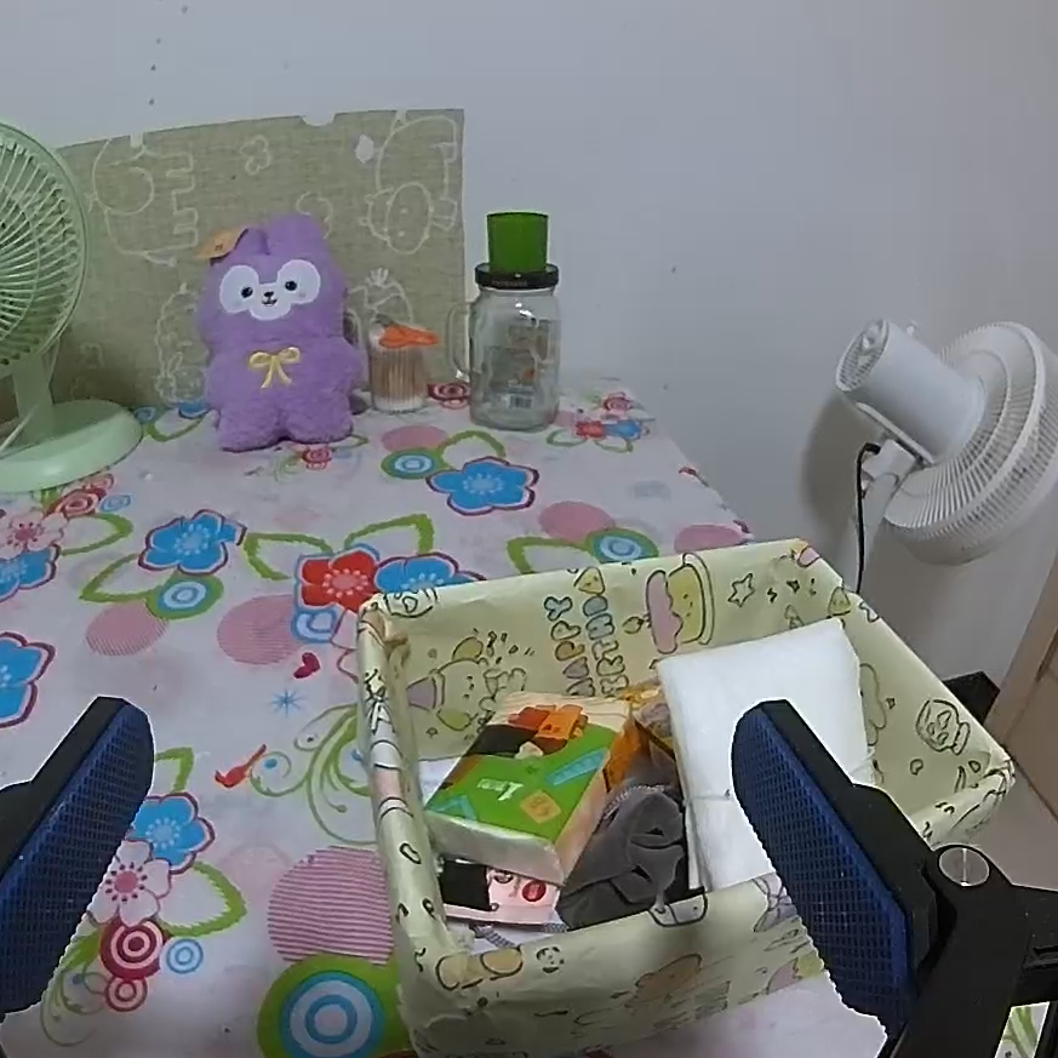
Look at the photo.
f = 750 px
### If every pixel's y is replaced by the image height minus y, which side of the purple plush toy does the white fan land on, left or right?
right

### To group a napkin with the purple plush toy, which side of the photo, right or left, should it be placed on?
left

